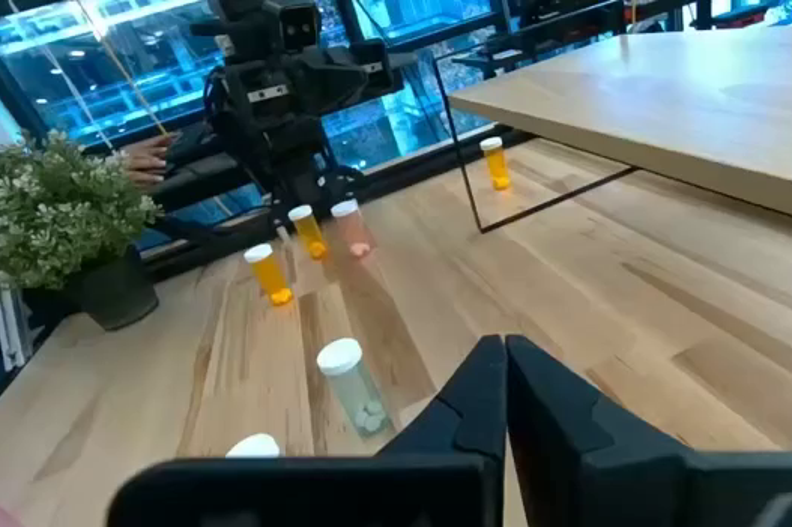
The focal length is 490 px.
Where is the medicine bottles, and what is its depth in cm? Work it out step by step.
Pixel: (344, 382)
Edges: (335, 395), (372, 380)
Span in the image = sqrt((372 - 335)^2 + (395 - 380)^2) = 40 px
True span ≈ 2.4 cm
Distance from the camera = focal length * true span / span in the image = 490 * 2.4 / 40 = 29.4 cm
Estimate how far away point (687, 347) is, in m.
0.307
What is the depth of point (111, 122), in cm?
313.4
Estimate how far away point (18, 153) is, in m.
0.467
